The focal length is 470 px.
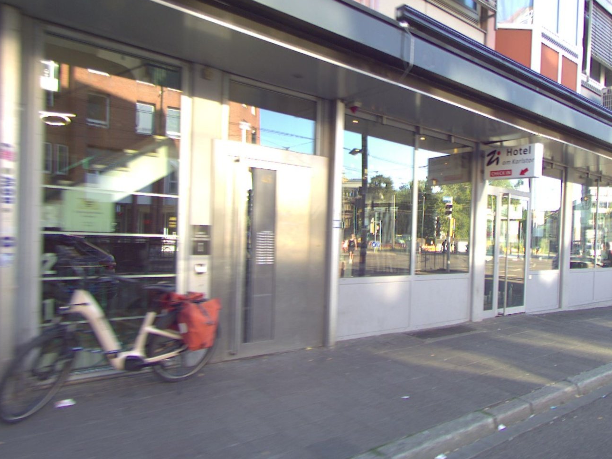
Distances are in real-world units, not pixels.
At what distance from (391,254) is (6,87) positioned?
6.57 metres

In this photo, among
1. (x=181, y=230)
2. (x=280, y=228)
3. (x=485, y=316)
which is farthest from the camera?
(x=485, y=316)

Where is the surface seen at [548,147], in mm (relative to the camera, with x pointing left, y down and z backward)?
(-4408, -1437, -8339)

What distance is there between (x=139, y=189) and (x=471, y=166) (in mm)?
5564

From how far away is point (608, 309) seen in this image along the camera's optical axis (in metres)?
9.98

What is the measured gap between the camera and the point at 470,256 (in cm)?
783

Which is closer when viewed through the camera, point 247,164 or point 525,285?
point 247,164

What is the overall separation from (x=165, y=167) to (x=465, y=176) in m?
5.18

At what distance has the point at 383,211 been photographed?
9.08 m

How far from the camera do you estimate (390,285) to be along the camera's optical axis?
261 inches

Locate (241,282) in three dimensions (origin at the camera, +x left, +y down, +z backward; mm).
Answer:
(690, 556, -5164)

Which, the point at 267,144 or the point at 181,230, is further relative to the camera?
the point at 267,144

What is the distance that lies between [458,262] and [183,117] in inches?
207

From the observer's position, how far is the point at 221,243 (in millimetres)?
5029

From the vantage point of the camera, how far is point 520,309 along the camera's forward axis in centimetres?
874

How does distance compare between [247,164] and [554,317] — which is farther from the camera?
[554,317]

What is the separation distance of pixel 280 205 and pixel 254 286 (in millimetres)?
951

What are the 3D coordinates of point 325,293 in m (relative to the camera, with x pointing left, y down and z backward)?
(-0.25, 0.76, -5.84)

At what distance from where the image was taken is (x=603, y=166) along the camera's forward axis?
1051cm

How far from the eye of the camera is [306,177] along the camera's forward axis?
18.5 feet

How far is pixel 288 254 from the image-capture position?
5.45 m

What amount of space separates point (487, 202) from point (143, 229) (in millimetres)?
5737

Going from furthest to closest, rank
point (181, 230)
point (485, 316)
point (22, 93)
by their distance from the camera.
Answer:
1. point (485, 316)
2. point (181, 230)
3. point (22, 93)
